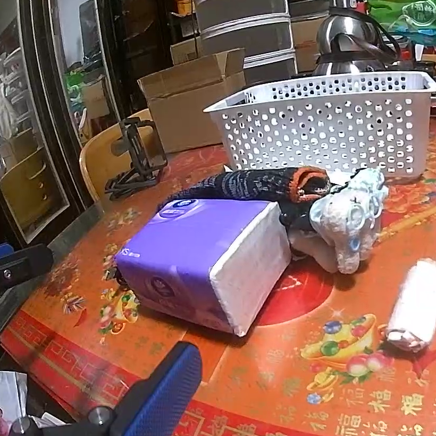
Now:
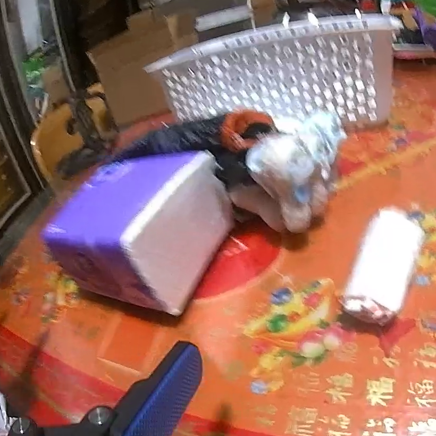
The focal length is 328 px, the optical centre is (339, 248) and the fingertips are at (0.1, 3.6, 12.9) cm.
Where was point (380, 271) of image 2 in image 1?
[417, 310]
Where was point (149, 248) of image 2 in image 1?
[229, 281]
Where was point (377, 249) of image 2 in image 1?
[413, 292]
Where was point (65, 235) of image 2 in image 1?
[143, 260]
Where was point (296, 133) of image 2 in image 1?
[349, 189]
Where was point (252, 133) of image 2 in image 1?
[312, 187]
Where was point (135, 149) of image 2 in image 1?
[203, 189]
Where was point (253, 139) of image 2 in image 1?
[313, 194]
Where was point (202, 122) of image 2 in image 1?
[267, 172]
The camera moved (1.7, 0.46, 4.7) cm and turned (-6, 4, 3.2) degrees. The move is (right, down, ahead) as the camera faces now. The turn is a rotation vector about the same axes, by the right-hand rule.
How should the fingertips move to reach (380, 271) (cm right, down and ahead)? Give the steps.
In image 1: (417, 310)
Lens distortion: too large to triangulate
Estimated depth ≈ 17.7 cm
Right of the camera = (x - centre x) * depth / focal length = (380 - 339) * 17.7 / 328 = 2.2 cm
Down from the camera = (y - centre y) * depth / focal length = (271 - 248) * 17.7 / 328 = 1.2 cm
Offset = (right, down, depth) - fingertips = (2.2, 1.2, 17.7) - (0.1, 3.6, 12.9) = (2.1, -2.4, 4.8) cm
Would closing now pinch that exact spot? no
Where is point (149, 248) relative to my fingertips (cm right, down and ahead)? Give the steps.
In image 1: (229, 281)
Lens distortion: too large to triangulate
Estimated depth ≈ 15.9 cm
Right of the camera ≈ -10.5 cm
Down from the camera ≈ 0.0 cm
Offset = (right, down, depth) - fingertips = (-10.5, 0.0, 15.9) - (0.1, 3.6, 12.9) = (-10.6, -3.6, 3.0) cm
Would closing now pinch that exact spot? no
